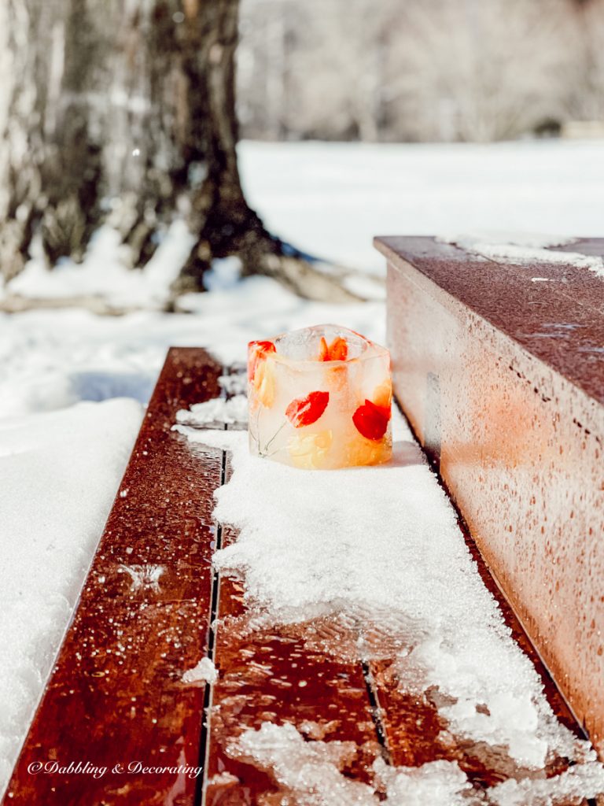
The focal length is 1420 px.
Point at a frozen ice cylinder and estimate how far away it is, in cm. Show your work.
Pixel: (320, 399)
Edges: (247, 364), (391, 433)
Apparent size = √((391 − 247)² + (433 − 364)²) = 160 px
True size ≈ 16.5 cm
Distance = focal length × true size / apparent size = 1420 × 16.5 / 160 = 146.4 cm
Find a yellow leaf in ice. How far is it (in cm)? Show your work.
Pixel: (265, 382)
Edges: (264, 360), (267, 408)
Apparent size = √((267 − 264)² + (408 − 360)²) = 48 px
True size ≈ 5.0 cm
Distance = focal length × true size / apparent size = 1420 × 5.0 / 48 = 147.9 cm
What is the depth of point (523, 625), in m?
1.182
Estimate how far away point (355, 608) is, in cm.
119.5
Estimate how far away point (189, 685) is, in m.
1.102
